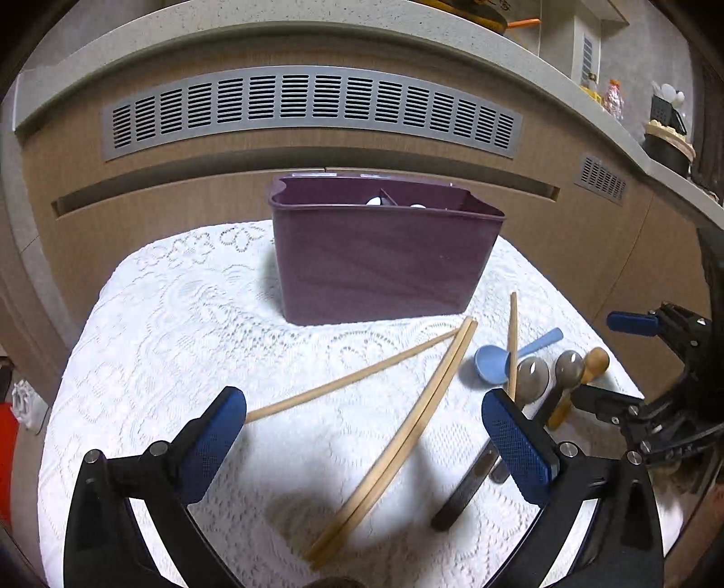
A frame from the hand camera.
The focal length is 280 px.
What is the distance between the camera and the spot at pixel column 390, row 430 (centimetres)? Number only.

16.6

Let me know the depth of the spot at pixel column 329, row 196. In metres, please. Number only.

0.231

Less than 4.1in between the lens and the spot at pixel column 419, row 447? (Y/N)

N

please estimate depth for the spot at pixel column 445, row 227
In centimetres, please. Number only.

19.3

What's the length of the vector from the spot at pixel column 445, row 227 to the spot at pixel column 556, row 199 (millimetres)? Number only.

417

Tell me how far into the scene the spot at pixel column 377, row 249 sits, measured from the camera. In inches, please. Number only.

7.7

